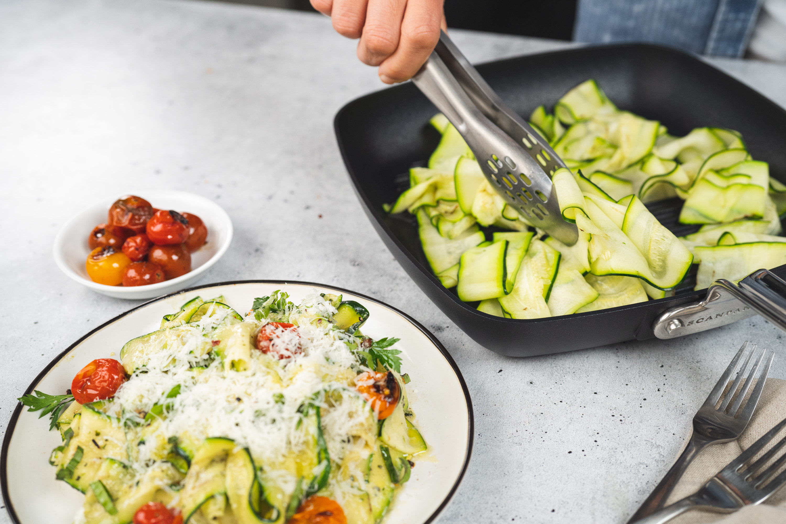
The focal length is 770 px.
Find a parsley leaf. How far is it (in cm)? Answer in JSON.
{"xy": [47, 404], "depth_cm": 42.0}
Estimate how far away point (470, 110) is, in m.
0.530
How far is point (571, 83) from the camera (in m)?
0.716
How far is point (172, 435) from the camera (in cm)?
38.3
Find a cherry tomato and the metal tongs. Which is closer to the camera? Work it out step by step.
Cherry tomato: at (97, 380), depth ~ 42.1 cm
Metal tongs: at (497, 138), depth ~ 52.5 cm
Comparison: 42.1 < 52.5
Answer: cherry tomato
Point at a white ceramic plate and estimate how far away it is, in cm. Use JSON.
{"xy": [159, 200], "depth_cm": 59.6}
